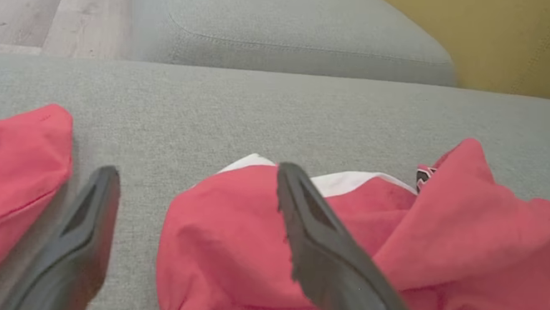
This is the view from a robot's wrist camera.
The photo places the point at 389,95 at a depth of 47.9 centimetres.
The photo places the point at 354,2 at a depth of 83.9 centimetres.
The depth of the point at 78,147 exceeds that of the point at 156,246 by 4.4 centimetres.
The z-distance from the camera to the point at 339,20 is 74.1 centimetres.
The z-distance from the camera to the point at 242,175 is 22.6 centimetres.
In this image, the depth of the point at 360,60 is roughly 70.5 centimetres.
A string stretched from the point at 339,20 to the point at 360,60 would measure 9.2 centimetres.
